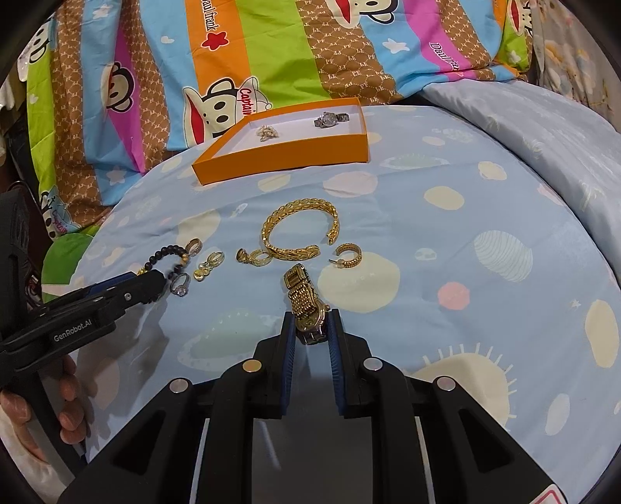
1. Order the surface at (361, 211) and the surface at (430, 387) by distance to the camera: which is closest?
That would be the surface at (430, 387).
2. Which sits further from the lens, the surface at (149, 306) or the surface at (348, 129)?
My answer is the surface at (348, 129).
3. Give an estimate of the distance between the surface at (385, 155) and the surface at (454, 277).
Roughly 16.3 centimeters.
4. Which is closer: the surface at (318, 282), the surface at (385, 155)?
The surface at (318, 282) is closest.
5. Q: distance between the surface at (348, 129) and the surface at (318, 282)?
Around 26.3 centimeters.
